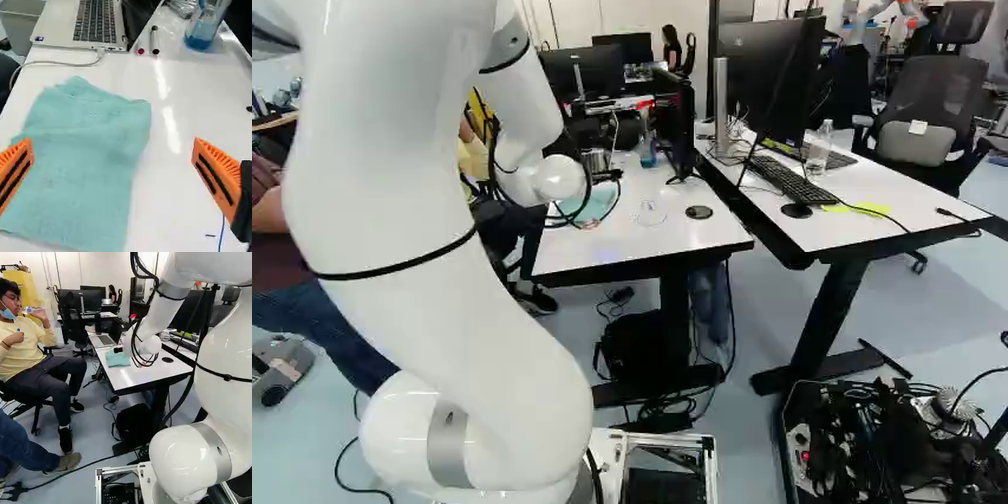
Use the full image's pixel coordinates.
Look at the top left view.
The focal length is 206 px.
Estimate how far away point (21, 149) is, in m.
0.163
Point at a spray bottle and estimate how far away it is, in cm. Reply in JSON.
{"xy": [210, 8], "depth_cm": 45.6}
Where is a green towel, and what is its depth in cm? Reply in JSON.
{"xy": [75, 159], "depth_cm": 26.2}
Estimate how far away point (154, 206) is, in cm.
25.8
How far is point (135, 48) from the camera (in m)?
0.499
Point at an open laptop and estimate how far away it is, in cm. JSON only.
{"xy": [94, 17], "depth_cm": 55.8}
